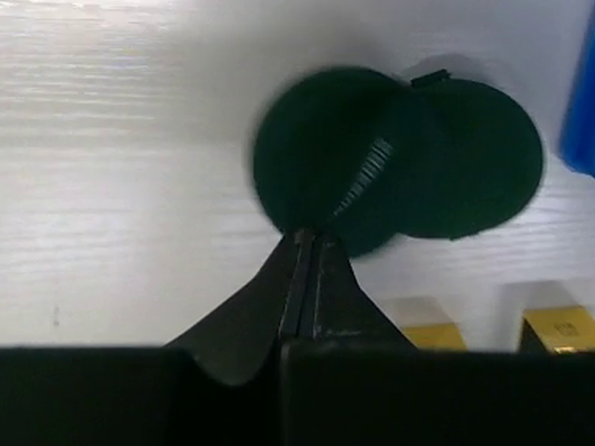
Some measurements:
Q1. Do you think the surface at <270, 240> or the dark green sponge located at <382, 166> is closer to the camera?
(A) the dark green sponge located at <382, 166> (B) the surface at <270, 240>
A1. (A) the dark green sponge located at <382, 166>

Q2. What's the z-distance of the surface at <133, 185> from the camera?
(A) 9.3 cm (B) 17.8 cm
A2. (B) 17.8 cm

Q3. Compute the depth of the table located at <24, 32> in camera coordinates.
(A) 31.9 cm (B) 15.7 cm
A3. (B) 15.7 cm

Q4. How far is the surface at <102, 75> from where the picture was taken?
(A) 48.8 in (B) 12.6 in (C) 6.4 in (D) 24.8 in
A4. (C) 6.4 in

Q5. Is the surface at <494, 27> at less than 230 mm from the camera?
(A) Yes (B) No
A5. (A) Yes

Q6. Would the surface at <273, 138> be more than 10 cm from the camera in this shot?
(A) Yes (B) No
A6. (A) Yes

